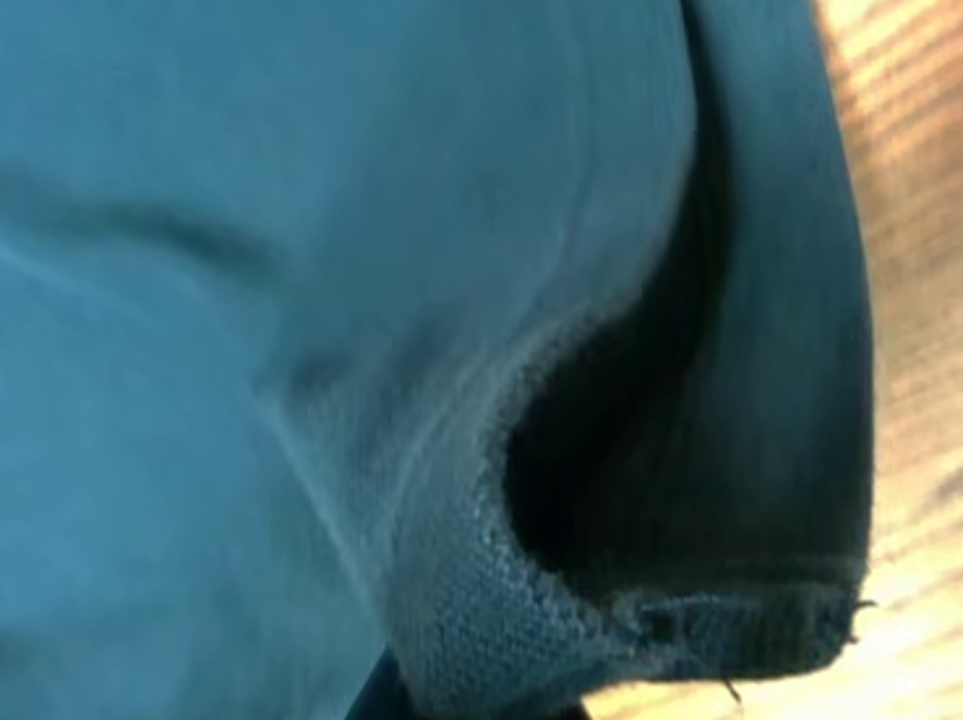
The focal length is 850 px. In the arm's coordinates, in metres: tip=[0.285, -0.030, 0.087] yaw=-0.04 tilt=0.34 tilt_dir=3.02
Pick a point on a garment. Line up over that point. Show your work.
Garment: at (228, 353)
Going straight down, the gripper lands at: (623, 341)
Offset right in the picture ≈ -0.099 m
Offset up in the picture ≈ -0.018 m
Picture right, in the arm's axes = (cos(yaw), sin(yaw)) = (cos(-0.04), sin(-0.04)) = (0.999, -0.040)
Picture up, in the arm's axes = (-sin(yaw), cos(yaw)) = (0.040, 0.999)
Move = offset right × picture right + offset up × picture up = -0.099 × (0.999, -0.040) + (-0.018) × (0.040, 0.999) = (-0.100, -0.014) m
Target = tip + move = (0.285, -0.030) + (-0.100, -0.014) = (0.185, -0.044) m
Distance to move = √((-0.100)² + (-0.014)²) = 0.101 m
Lined up to begin with (within 0.02 m)? 0.101 ≥ 0.02, so no
